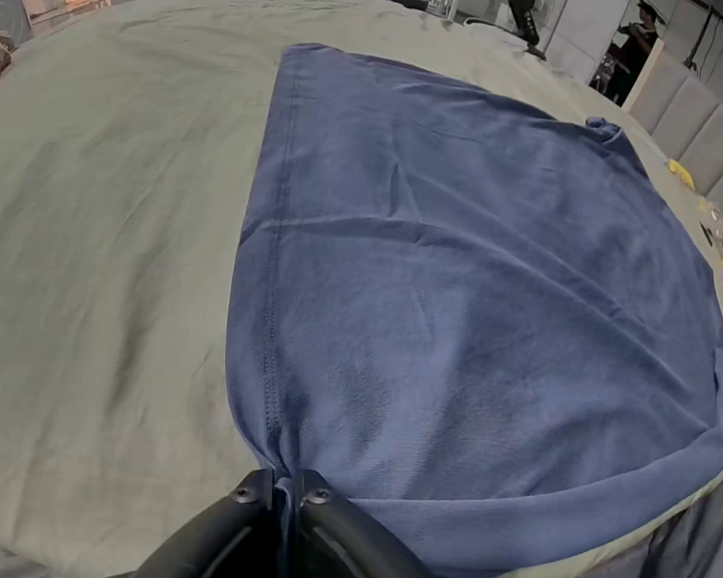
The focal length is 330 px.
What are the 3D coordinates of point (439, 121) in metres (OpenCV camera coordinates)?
(0.078, -0.154, 0.287)

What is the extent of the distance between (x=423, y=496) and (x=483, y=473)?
1.22 inches

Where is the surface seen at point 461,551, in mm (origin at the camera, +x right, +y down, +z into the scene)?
(50, 108, 110)

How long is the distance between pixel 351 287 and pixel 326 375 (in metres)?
0.04

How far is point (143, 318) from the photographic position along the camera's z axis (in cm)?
12.3

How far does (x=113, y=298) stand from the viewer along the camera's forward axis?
0.406 feet

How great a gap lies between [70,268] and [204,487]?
0.426 ft

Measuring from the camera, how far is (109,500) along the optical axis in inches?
3.16

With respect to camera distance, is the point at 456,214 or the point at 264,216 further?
the point at 456,214

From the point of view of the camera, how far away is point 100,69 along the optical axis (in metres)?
0.26

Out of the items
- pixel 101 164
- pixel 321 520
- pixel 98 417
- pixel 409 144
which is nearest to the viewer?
pixel 321 520

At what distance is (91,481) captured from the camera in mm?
81

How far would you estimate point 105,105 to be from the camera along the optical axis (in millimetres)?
212

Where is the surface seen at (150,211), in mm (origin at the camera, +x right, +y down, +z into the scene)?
(-113, -47, 156)

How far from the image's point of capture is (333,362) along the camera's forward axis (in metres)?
0.14

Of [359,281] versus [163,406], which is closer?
[163,406]

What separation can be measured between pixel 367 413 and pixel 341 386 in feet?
0.05

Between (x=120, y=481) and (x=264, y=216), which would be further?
(x=264, y=216)

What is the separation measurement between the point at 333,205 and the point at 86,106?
265 millimetres

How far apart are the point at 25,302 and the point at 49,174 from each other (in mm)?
114

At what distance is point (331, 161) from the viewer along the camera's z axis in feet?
0.68

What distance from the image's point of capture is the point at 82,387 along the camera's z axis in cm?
9.9

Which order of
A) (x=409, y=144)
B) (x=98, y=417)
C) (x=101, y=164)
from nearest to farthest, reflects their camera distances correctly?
(x=98, y=417), (x=101, y=164), (x=409, y=144)
